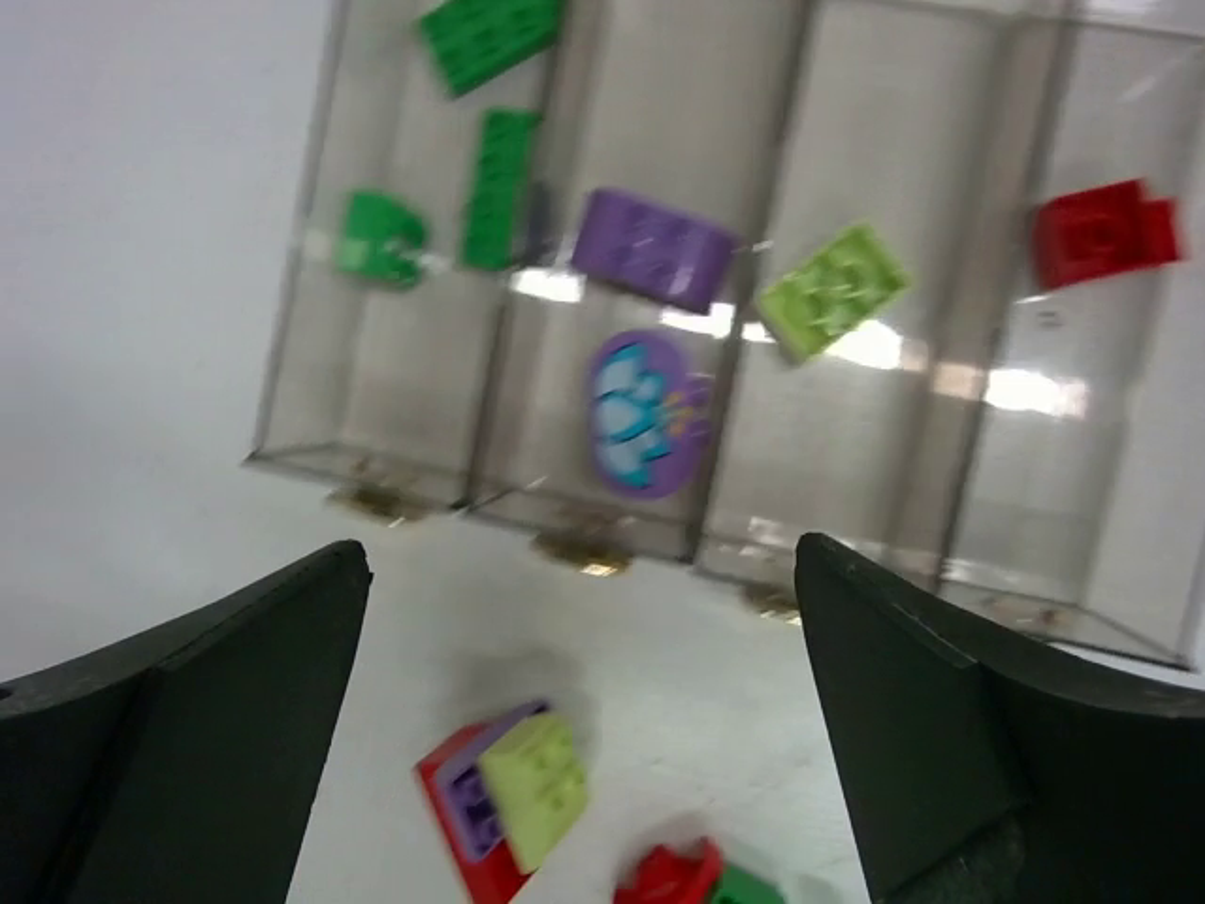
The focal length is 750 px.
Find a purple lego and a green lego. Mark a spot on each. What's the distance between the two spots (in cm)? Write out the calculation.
Purple lego: pixel (667, 255), depth: about 27.9 cm
Green lego: pixel (821, 300), depth: about 27.4 cm
Difference across the image: about 5.9 cm
Depth difference = 27.9 - 27.4 = 0.5 cm
Total distance = sqrt(difference across the image^2 + depth difference^2) = sqrt(5.9^2 + 0.5^2) = 5.9 cm
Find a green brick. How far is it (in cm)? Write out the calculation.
Pixel: (509, 130)
Opposite edges: (484, 268), (512, 110)
Span in the image = sqrt((512 - 484)^2 + (268 - 110)^2) = 160 px
Actual span: about 6.2 cm
Depth = focal length * actual span / span in the image = 750 * 6.2 / 160 = 29.1 cm
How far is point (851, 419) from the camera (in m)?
0.297
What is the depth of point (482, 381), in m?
0.312
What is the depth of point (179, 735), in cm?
8.4
